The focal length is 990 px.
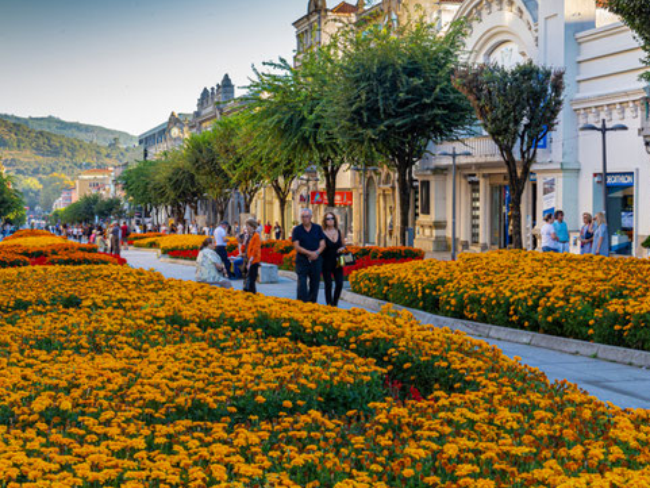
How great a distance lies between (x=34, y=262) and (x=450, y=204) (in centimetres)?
2898

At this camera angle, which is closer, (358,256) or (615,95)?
(358,256)

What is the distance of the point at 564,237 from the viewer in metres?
25.3

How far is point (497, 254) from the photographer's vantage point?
66.8 feet

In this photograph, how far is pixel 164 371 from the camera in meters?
7.22

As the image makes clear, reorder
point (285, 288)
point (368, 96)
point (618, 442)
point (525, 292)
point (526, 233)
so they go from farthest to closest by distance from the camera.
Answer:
point (526, 233), point (368, 96), point (285, 288), point (525, 292), point (618, 442)

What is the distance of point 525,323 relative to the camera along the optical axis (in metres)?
13.8

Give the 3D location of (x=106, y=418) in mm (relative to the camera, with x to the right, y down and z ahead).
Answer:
(-1317, 1049, 5931)

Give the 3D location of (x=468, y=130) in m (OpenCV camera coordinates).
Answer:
(4.95, -3.92, 34.45)

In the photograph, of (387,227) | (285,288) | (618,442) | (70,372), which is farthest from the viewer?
(387,227)

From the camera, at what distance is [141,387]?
6734 millimetres

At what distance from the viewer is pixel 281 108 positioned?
3530 cm

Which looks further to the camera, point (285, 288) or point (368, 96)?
point (368, 96)

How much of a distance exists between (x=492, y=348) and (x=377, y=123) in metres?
22.0

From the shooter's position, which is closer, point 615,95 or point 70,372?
point 70,372

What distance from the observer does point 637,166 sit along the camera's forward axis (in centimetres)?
3495

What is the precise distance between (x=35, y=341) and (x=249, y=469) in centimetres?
463

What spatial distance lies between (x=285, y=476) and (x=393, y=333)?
4279 millimetres

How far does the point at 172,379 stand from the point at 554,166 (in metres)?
33.5

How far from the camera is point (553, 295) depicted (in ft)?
44.0

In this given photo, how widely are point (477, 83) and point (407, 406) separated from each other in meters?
20.3

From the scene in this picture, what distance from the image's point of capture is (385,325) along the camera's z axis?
948 cm

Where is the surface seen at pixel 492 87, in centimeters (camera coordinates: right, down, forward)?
(436, -408, 2599)
